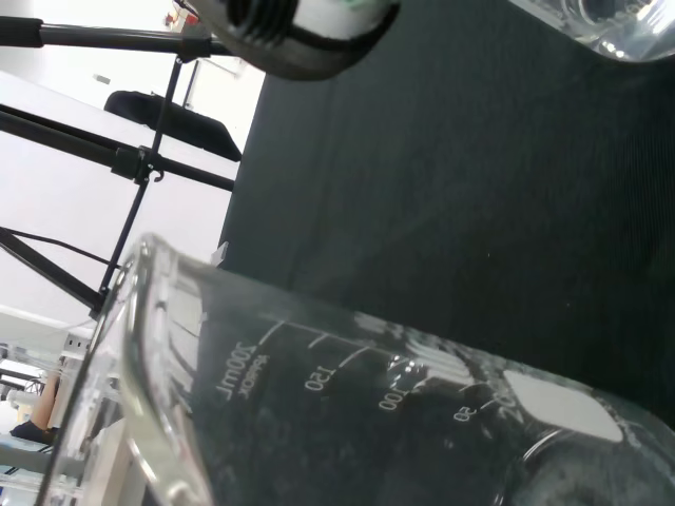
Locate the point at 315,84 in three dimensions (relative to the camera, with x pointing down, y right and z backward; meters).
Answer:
(-0.122, -0.018, -0.465)

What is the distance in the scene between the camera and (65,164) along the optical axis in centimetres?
202.5

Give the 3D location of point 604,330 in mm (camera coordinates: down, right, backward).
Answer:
(17, 58, -143)

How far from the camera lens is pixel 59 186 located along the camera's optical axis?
6.579ft

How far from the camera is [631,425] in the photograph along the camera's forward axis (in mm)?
109

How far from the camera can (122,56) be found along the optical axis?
5.502 metres

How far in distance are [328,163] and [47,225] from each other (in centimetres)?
182.5

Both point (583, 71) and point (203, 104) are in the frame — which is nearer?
point (583, 71)

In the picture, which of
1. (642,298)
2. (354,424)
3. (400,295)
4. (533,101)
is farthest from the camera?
(400,295)

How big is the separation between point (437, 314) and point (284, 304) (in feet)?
0.405

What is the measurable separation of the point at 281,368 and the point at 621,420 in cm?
6.3

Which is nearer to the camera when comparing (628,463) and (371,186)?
(628,463)

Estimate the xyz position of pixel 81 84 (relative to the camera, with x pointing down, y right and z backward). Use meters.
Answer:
(-1.346, -2.050, -5.159)

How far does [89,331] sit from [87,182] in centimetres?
53.4

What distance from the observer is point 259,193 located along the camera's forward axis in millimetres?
510

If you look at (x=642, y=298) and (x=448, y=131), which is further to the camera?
(x=448, y=131)

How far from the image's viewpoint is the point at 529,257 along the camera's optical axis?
175mm

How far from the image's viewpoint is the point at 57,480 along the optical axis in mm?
115

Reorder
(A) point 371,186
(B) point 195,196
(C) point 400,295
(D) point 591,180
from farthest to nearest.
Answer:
(B) point 195,196 → (A) point 371,186 → (C) point 400,295 → (D) point 591,180

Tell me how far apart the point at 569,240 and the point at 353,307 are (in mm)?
122

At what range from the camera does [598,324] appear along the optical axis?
0.478ft

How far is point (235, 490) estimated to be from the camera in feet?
0.219

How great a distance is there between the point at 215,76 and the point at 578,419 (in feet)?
18.413
